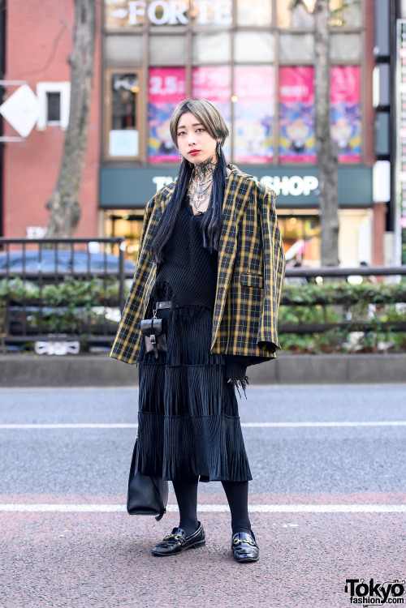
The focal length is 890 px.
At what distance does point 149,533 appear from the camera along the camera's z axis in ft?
13.1

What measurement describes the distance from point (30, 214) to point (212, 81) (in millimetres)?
6178

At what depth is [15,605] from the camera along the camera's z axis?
3.04m

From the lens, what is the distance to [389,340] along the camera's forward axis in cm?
1058

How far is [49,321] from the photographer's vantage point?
1030 cm

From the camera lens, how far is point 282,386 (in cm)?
985

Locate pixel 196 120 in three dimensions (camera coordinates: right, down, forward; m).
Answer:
(-0.02, -0.74, 3.59)

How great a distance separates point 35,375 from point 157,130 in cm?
1557

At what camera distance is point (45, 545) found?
3811 millimetres

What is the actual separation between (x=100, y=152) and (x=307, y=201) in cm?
578

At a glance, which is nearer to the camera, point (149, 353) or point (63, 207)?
point (149, 353)

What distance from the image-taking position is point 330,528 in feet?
13.2

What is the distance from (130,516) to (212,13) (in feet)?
71.1

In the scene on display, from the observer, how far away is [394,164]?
24.1 m

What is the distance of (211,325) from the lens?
362cm

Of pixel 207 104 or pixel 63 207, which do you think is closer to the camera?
pixel 207 104

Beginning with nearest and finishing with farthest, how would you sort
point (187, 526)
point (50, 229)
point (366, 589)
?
1. point (366, 589)
2. point (187, 526)
3. point (50, 229)

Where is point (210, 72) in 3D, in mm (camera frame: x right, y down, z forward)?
(210, -6305, 24203)

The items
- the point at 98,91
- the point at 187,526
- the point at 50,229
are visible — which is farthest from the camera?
the point at 98,91

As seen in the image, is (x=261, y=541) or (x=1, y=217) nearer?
(x=261, y=541)

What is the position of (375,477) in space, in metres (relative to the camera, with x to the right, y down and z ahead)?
(0.99, 1.00, 5.12)

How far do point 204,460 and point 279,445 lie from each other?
2672 millimetres

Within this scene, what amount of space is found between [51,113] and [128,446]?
19.8 m
